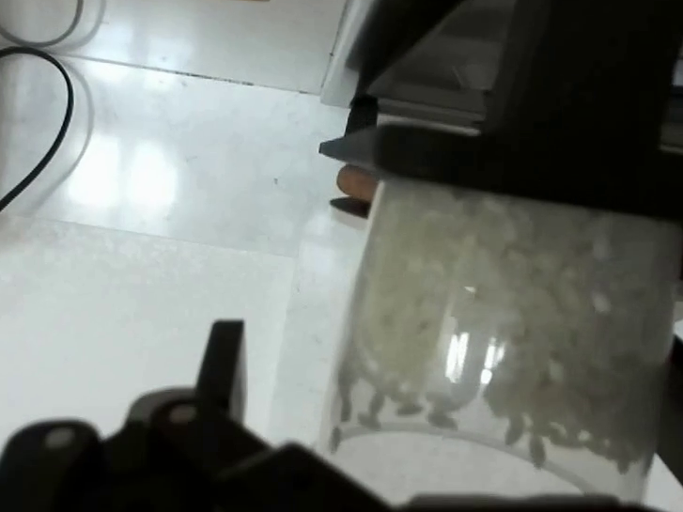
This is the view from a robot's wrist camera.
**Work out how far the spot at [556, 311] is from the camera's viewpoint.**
about 12.0cm

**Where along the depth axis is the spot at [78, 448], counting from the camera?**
about 10.1cm

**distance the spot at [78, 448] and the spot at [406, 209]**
about 6.9cm

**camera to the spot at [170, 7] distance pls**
about 29.5cm

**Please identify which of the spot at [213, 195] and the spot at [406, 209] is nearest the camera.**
the spot at [406, 209]

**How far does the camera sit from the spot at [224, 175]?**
about 63.2cm

